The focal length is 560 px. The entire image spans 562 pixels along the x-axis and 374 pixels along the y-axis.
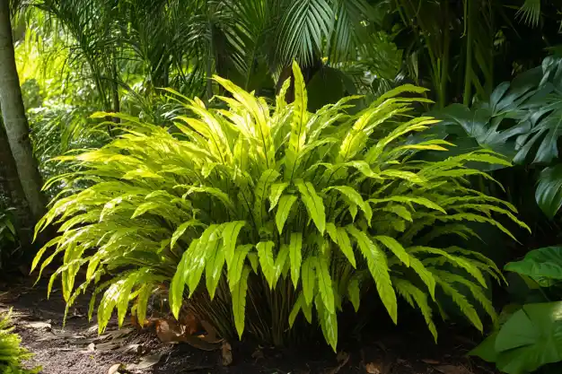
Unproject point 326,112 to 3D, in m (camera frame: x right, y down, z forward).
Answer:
(0.18, -0.30, 2.24)

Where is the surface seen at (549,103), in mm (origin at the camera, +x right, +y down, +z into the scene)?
(1151, -358, 2383)

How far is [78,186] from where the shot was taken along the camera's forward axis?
397 centimetres

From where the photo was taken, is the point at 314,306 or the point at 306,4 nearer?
the point at 314,306

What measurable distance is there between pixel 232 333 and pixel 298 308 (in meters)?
0.43

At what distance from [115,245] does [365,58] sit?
3190 mm

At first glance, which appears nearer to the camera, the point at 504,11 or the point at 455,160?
the point at 455,160

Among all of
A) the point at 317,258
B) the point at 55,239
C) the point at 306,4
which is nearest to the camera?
the point at 317,258

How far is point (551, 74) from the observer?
2.59 meters

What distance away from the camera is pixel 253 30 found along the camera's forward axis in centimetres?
369

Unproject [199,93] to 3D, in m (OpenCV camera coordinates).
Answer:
(-0.62, -0.71, 4.25)

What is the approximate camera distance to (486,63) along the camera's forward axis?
124 inches

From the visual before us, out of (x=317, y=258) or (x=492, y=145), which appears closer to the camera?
(x=317, y=258)

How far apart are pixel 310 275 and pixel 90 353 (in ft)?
3.56

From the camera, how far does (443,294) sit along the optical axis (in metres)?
2.17

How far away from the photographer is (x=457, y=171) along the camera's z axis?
6.68ft

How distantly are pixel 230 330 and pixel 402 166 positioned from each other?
962 mm

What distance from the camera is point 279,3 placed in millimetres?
3539

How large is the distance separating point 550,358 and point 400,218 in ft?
2.20

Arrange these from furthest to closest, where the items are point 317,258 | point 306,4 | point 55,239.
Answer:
point 306,4, point 55,239, point 317,258

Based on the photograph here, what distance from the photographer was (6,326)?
2592 millimetres

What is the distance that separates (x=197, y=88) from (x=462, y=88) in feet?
6.37

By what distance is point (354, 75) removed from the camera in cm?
455
